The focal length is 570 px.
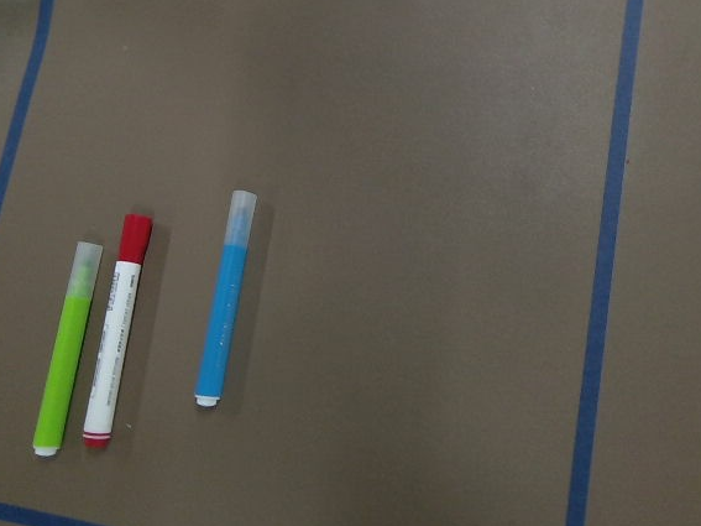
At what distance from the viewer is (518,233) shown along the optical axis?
0.346m

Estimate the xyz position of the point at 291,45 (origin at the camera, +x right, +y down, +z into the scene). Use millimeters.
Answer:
(-40, -148, 385)

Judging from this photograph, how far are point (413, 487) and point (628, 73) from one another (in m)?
0.285

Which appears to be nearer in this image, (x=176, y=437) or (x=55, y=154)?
(x=176, y=437)

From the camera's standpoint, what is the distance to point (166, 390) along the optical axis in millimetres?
358

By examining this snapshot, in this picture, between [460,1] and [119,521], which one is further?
[460,1]

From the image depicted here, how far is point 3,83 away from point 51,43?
44 millimetres

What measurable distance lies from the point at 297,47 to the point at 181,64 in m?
0.082

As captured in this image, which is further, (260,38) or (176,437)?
(260,38)

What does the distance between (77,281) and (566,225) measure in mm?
309

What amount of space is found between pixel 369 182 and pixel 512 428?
0.171 m

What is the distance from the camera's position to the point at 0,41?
0.414m

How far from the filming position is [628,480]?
1.038ft

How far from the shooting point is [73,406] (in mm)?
365

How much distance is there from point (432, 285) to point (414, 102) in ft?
0.393

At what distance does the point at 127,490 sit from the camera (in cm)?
35.1

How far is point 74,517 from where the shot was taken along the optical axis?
1.155ft

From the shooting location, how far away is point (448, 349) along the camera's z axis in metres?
0.340

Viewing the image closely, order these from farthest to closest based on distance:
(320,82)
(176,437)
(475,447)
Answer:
(320,82)
(176,437)
(475,447)

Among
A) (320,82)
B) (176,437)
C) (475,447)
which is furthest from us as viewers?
(320,82)

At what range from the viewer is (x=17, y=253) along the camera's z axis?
385 millimetres

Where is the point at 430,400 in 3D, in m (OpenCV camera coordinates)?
(0.047, 0.081, 0.337)

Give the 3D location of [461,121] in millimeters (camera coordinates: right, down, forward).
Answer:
(71, -90, 361)
